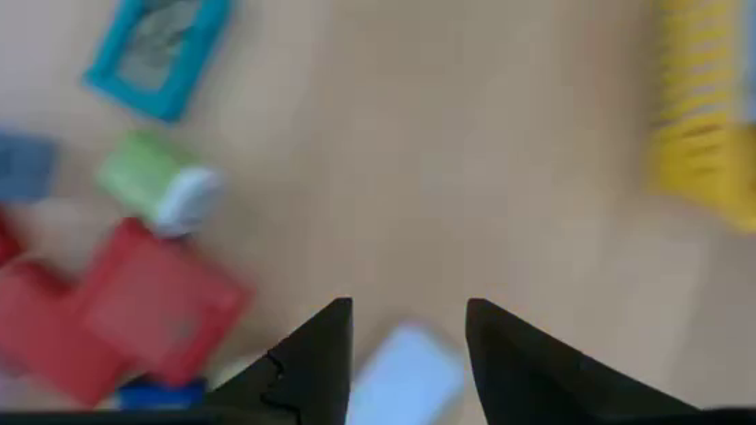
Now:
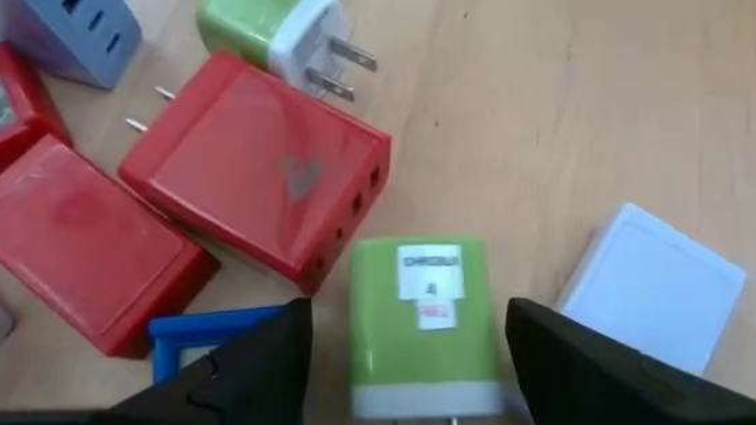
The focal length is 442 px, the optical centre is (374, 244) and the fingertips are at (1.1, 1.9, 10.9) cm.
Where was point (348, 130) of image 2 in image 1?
[216, 293]
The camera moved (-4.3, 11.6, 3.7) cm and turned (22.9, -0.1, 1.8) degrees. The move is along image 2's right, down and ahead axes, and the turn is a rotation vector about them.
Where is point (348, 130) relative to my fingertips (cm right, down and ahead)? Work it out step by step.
Same point in image 1: (216, 293)
Lens distortion: small
With the camera's turn undone = (216, 293) rotated by (-22.9, 0.1, -1.8) degrees = (199, 497)
Parallax in y = 497 - 130 = 367 px
Pixels from centre = 497 - 244 = 253 px
Depth = (focal length * move down - pixels from centre * move ahead) / parallax = (442 * 11.6 - 253 * 3.7) / 367 = (5127.2 - 936.1) / 367 = 4191.1 / 367 = 11.4 cm
Right of the camera = (x - centre x) * depth / focal length = (348 - 374) * 11.4 / 442 = -0.7 cm
Down from the camera = (y - centre y) * depth / focal length = (130 - 244) * 11.4 / 442 = -2.9 cm
Offset = (right, down, depth) - fingertips = (-0.7, -2.9, 11.4) - (1.1, 1.9, 10.9) = (-1.8, -4.8, 0.5) cm
Between the fingers? no
